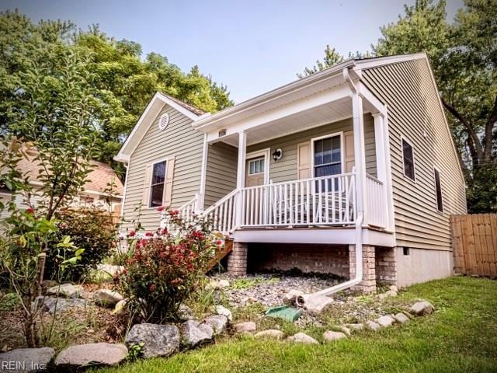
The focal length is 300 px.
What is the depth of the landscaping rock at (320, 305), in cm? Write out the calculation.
Opposite edges: (304, 301), (333, 301)
Physical span ≈ 34.7 cm
Span in the image = 333 − 304 = 29 px
Depth = focal length × physical span ÷ span in the image = 300 × 34.7 ÷ 29 = 359.0 cm
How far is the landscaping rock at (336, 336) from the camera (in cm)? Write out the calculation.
Opposite edges: (323, 338), (346, 335)
Physical span ≈ 22.0 cm
Span in the image = √((346 − 323)² + (338 − 335)²) = 23 px
Depth = focal length × physical span ÷ span in the image = 300 × 22.0 ÷ 23 = 287.0 cm
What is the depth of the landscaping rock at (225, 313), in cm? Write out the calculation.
Opposite edges: (215, 307), (232, 316)
Physical span ≈ 20.5 cm
Span in the image = √((232 − 215)² + (316 − 307)²) = 19 px
Depth = focal length × physical span ÷ span in the image = 300 × 20.5 ÷ 19 = 323.7 cm
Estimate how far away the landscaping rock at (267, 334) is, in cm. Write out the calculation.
Opposite edges: (255, 334), (284, 336)
Physical span ≈ 27.4 cm
Span in the image = √((284 − 255)² + (336 − 334)²) = 29 px
Depth = focal length × physical span ÷ span in the image = 300 × 27.4 ÷ 29 = 283.4 cm
